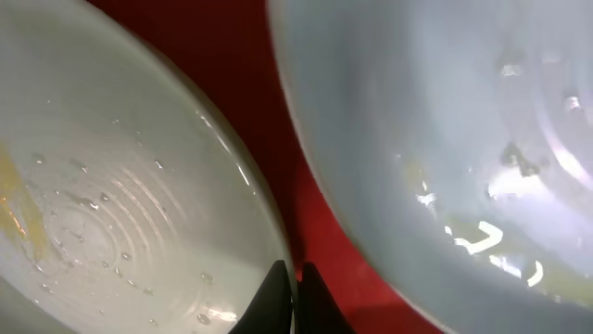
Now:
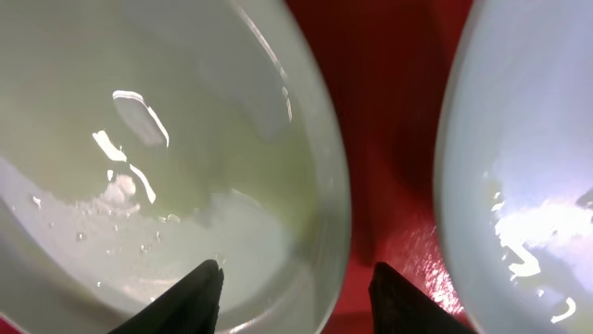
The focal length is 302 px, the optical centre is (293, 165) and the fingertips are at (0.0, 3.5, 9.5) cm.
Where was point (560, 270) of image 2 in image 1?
[513, 233]
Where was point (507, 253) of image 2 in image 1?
[451, 227]
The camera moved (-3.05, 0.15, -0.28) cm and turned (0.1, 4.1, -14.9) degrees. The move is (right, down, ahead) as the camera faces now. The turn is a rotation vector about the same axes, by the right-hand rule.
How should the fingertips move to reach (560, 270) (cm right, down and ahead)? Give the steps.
Same point in image 1: (513, 233)
Lens distortion: small
Without the rotation = (513, 233) rotated by (-0.1, -4.1, 14.9) degrees = (458, 280)
Shift in x = 458 - 560 = -102 px
Pixels from centre = 458 - 293 = 165 px
Depth = (focal length * move right - pixels from centre * move ahead) / shift = (302 * (-3.05) - 165 * (-0.28)) / (-102) = (-921.1 - (-46.2)) / (-102) = -874.9 / (-102) = 8.6 cm
Right of the camera = (x - centre x) * depth / focal length = (560 - 293) * 8.6 / 302 = 7.6 cm
Down from the camera = (y - centre y) * depth / focal length = (270 - 165) * 8.6 / 302 = 3.0 cm
Offset = (right, down, depth) - fingertips = (7.6, 3.0, 8.6) - (0.0, 3.5, 9.5) = (7.6, -0.5, -0.9) cm
Would closing now pinch that exact spot? no
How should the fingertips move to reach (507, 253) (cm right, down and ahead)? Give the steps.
Same point in image 1: (451, 227)
Lens distortion: small
Without the rotation = (451, 227) rotated by (-0.1, -4.1, 14.9) degrees = (404, 260)
Shift in x = 404 - 507 = -103 px
Pixels from centre = 404 - 293 = 111 px
Depth = (focal length * move right - pixels from centre * move ahead) / shift = (302 * (-3.05) - 111 * (-0.28)) / (-103) = (-921.1 - (-31.08)) / (-103) = -890.02 / (-103) = 8.6 cm
Right of the camera = (x - centre x) * depth / focal length = (507 - 293) * 8.6 / 302 = 6.1 cm
Down from the camera = (y - centre y) * depth / focal length = (253 - 165) * 8.6 / 302 = 2.5 cm
Offset = (right, down, depth) - fingertips = (6.1, 2.5, 8.6) - (0.0, 3.5, 9.5) = (6.1, -1.0, -0.9) cm
Would closing now pinch that exact spot? no
